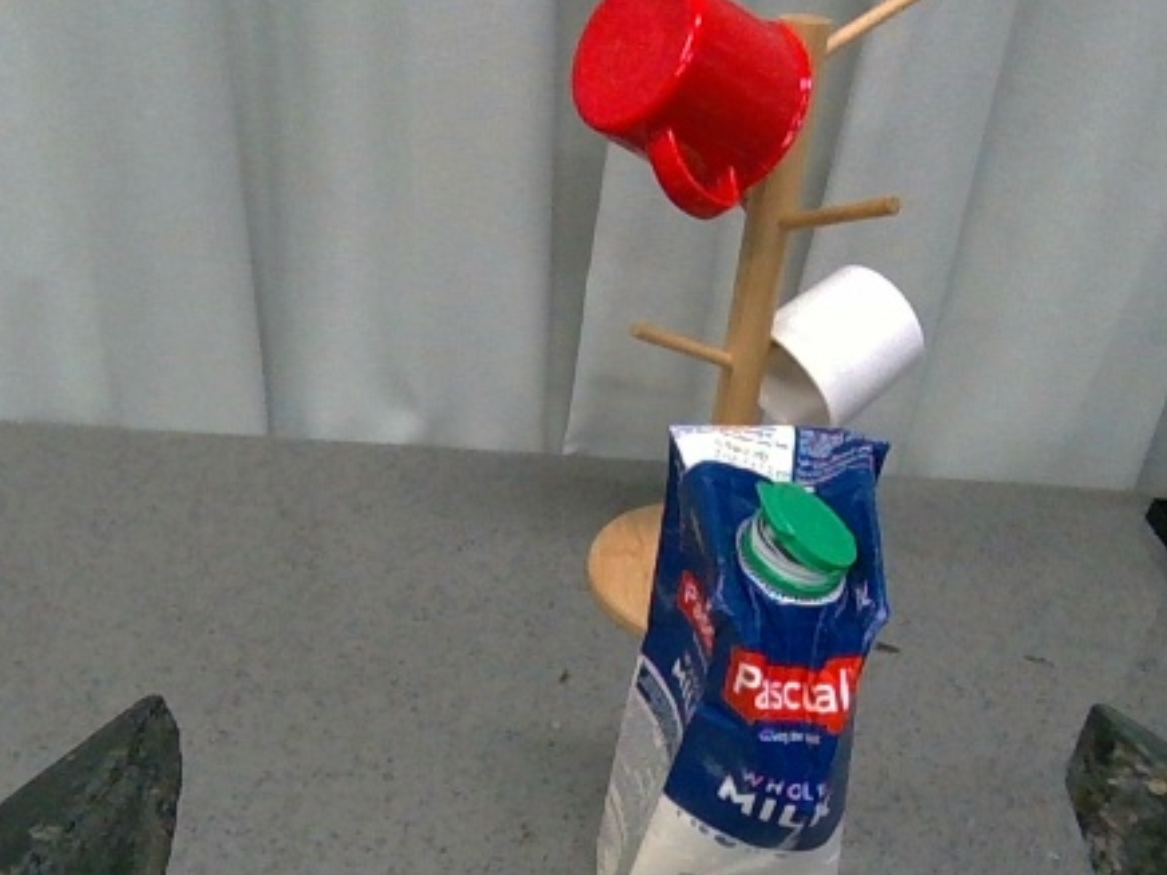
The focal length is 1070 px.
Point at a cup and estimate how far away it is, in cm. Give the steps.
Position in the image: (694, 84)
Edges: (629, 146), (753, 13)
Size in pixels = √((753 − 629)² + (146 − 13)²) = 182 px
True size ≈ 6.7 cm
Depth = focal length × true size / size in pixels = 1070 × 6.7 / 182 = 39.4 cm
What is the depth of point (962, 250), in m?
0.636
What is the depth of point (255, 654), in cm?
53.0
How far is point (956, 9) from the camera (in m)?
0.547
